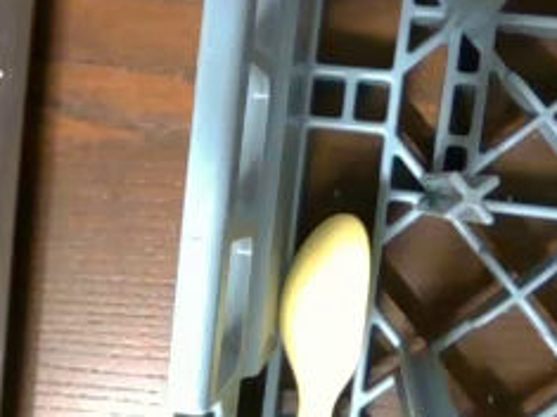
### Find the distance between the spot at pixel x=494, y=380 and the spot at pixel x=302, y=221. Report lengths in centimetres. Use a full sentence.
From the spot at pixel x=494, y=380 to the spot at pixel x=302, y=221 it is 8.3 cm.

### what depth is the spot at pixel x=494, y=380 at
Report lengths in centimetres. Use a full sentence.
The distance from the camera to the spot at pixel x=494, y=380 is 25.5 cm.

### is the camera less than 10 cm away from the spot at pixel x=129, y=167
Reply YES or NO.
NO

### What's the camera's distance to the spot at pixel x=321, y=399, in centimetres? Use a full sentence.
In this image, the depth of the spot at pixel x=321, y=399 is roughly 22.3 cm.

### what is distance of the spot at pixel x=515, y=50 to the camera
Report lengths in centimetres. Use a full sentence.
From the viewpoint of this photo, the spot at pixel x=515, y=50 is 24.4 cm away.

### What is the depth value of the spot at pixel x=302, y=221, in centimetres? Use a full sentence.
Measured from the camera, the spot at pixel x=302, y=221 is 25.5 cm away.

